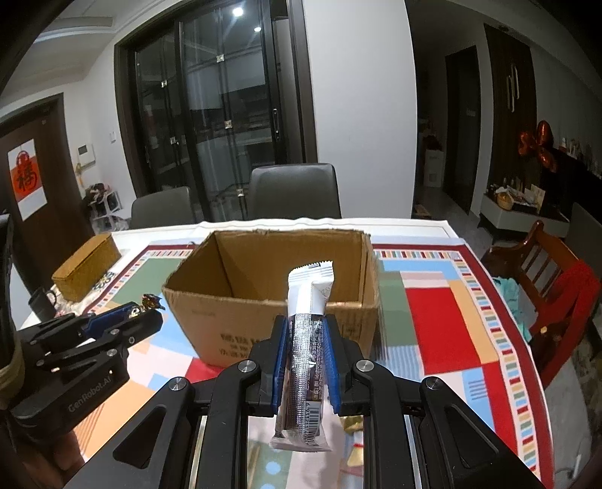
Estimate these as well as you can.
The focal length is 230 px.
> Depth check: which is nearer the camera, the long white-and-silver snack bar packet seen at (x=307, y=361) or the spot at pixel (x=410, y=107)?
the long white-and-silver snack bar packet seen at (x=307, y=361)
> I want to know how far the spot at pixel (x=132, y=139) is from the camera. I need it in centimetres.
135.9cm
> Please determine how far apart the candy seen at (x=151, y=301) and the long white-and-silver snack bar packet seen at (x=307, y=361) are. I need it in centimetres.
12.8cm
> How much distance separates the camera from the spot at pixel (x=481, y=347)? I need it in centimetres.
27.3cm
> Compute the depth of the candy seen at (x=151, y=301) in camera coordinates. I need it in centimetres.
14.7cm
> From this vantage point, how far off is the spot at pixel (x=128, y=160)? I need it in centimetres.
140.5cm
> Determine whether the spot at pixel (x=389, y=142) or the open cardboard box seen at (x=211, y=324) is closer to the camera.
the open cardboard box seen at (x=211, y=324)
> From this vantage point, how far off is the spot at pixel (x=313, y=187)? I need it in centimetres.
89.7cm
